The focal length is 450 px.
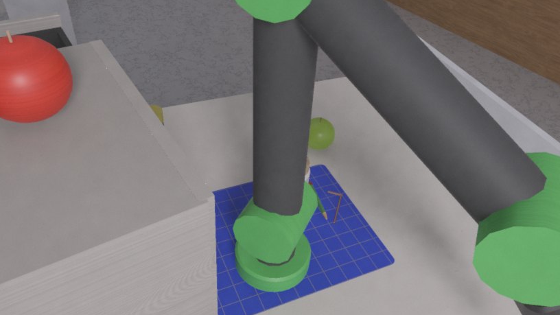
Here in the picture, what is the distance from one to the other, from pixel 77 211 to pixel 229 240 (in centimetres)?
43.7

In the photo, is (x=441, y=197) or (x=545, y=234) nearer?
(x=545, y=234)

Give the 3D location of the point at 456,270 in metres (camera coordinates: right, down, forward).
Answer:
(0.296, 0.191, 0.762)

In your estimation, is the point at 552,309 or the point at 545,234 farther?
the point at 552,309

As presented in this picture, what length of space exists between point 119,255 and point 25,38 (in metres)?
0.212

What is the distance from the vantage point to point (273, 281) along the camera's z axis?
682 mm

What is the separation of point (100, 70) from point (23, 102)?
130 mm

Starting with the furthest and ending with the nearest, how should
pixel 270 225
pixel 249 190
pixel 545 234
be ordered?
1. pixel 249 190
2. pixel 270 225
3. pixel 545 234

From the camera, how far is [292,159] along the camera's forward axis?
1.841 ft

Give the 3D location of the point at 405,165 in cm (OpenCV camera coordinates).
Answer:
(26.6, 1.6, 95.8)

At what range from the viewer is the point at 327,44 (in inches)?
16.36

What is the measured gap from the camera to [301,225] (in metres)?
0.646

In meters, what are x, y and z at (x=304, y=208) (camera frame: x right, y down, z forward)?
(0.035, 0.074, 0.656)

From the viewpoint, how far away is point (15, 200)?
1.169 feet

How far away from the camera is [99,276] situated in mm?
351

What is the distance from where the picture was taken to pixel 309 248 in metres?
0.731

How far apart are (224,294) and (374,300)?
23.3cm

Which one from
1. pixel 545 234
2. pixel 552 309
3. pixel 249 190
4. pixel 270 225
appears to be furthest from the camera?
pixel 249 190

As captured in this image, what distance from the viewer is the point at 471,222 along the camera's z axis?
848mm

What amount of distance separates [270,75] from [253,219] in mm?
221

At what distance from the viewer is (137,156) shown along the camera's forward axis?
1.330ft

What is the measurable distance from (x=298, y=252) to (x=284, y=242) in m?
0.109
